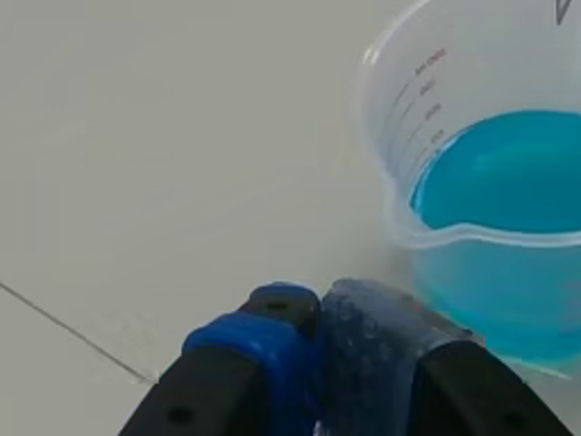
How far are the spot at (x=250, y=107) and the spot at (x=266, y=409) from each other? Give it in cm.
About 26.8 centimeters.

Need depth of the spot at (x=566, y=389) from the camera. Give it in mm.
Looks like 274 millimeters.

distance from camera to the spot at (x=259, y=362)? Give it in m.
Approximately 0.099 meters.

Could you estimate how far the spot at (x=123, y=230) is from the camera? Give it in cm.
Depth: 34.0 centimeters.

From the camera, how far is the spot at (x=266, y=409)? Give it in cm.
That's 10.1 centimeters.

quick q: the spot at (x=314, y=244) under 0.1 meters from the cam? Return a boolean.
False

